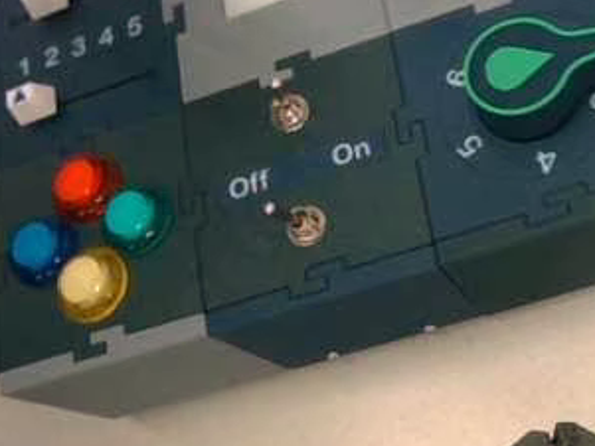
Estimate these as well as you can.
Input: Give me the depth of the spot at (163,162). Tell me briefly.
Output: 392 mm.
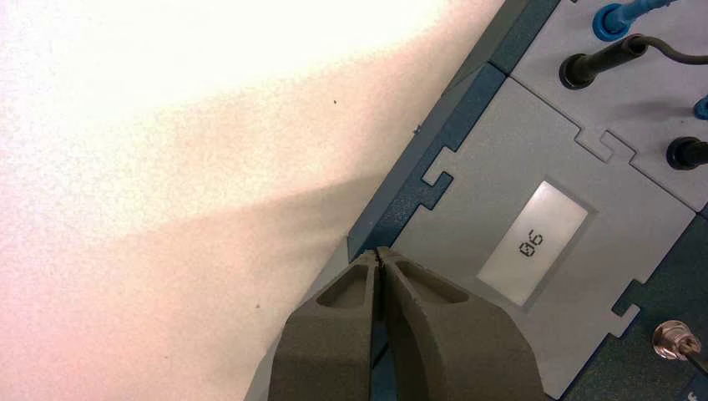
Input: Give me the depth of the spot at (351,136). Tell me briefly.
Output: 158 mm.
